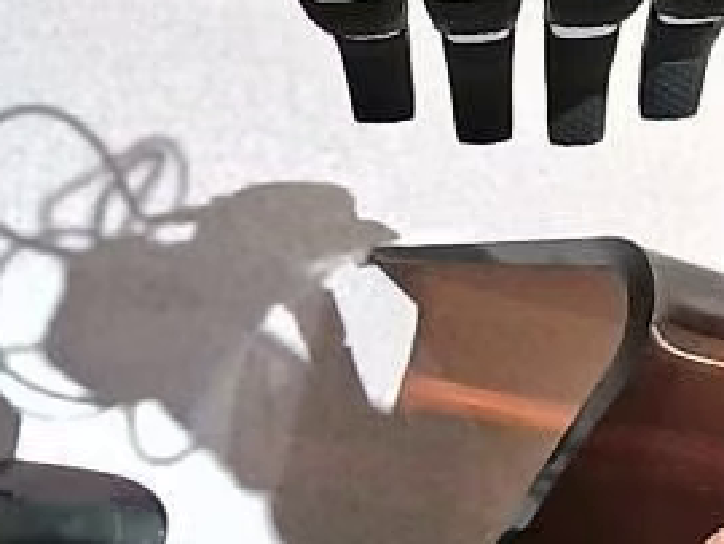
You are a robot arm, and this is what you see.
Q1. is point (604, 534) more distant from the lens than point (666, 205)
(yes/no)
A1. no

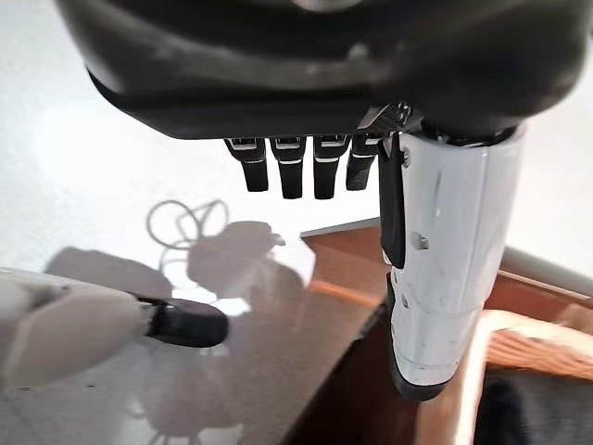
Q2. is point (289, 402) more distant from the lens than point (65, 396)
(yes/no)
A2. yes

